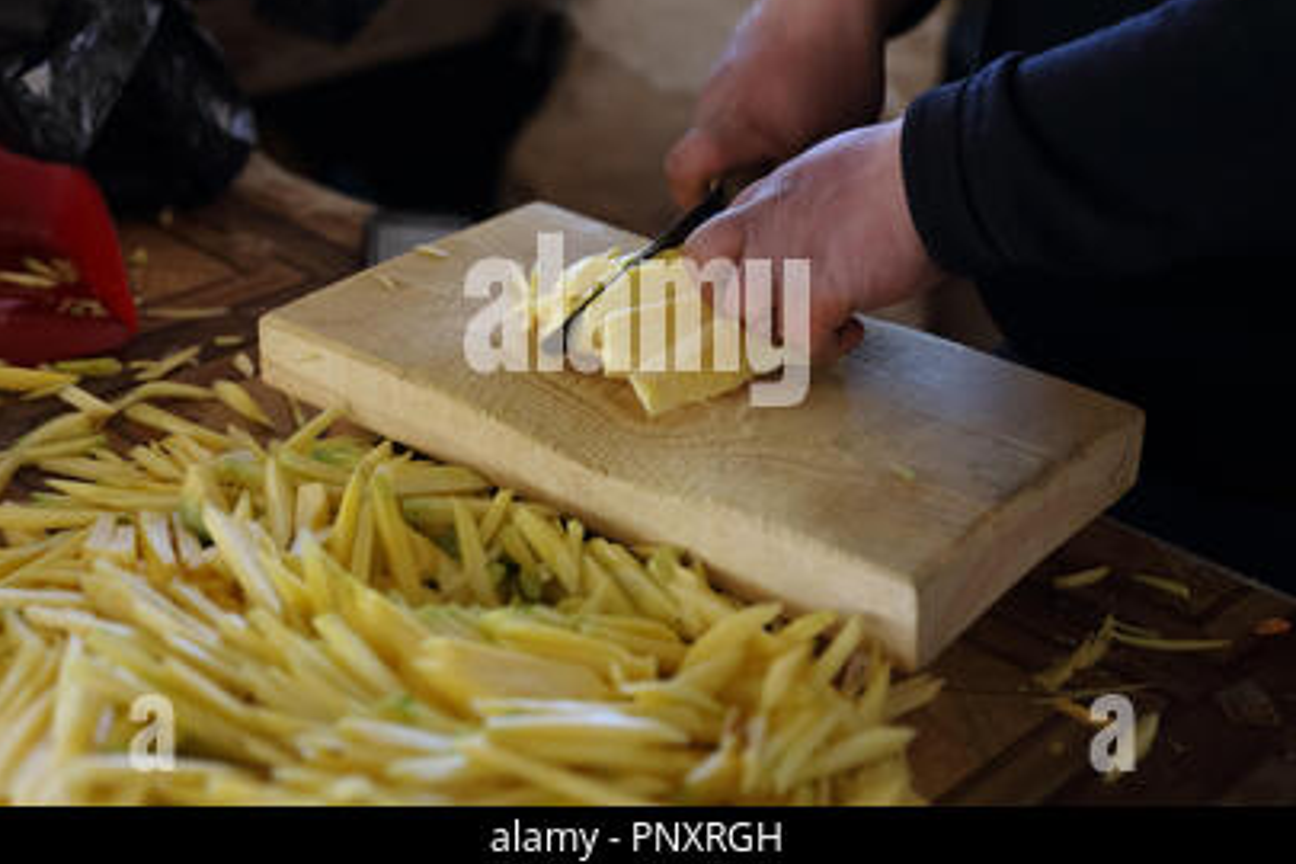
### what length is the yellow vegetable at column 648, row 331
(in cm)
8.9 cm.

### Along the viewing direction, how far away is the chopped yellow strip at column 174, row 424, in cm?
103.0 cm.

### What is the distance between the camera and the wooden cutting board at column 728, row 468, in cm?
91.3 cm.

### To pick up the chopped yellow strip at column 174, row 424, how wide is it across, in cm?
0.8 cm.

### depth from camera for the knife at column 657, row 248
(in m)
1.007 m.

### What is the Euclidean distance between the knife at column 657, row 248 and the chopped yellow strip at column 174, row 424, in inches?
9.0 in.

